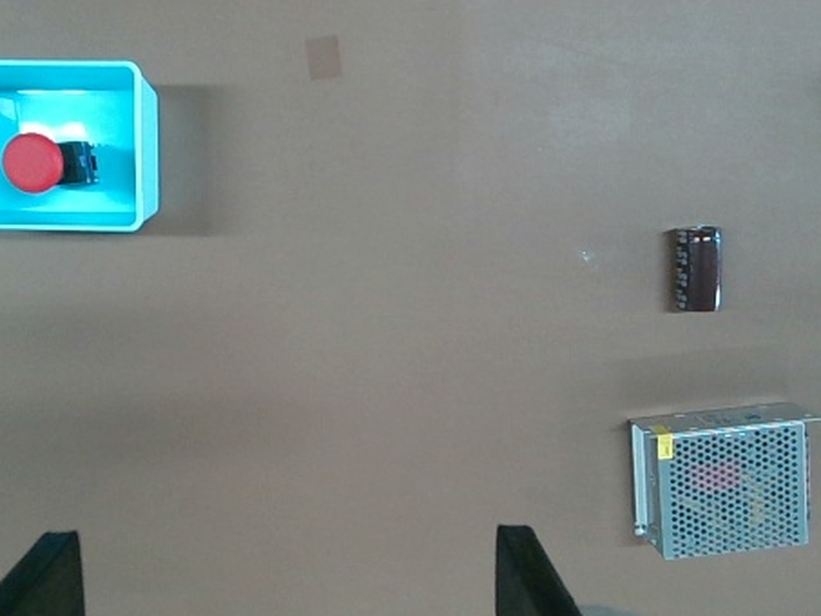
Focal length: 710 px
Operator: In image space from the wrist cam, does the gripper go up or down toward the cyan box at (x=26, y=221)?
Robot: up
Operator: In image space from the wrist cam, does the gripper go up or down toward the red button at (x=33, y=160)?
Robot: up
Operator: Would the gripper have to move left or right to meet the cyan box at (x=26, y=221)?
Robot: left
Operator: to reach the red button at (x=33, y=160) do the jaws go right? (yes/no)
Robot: no
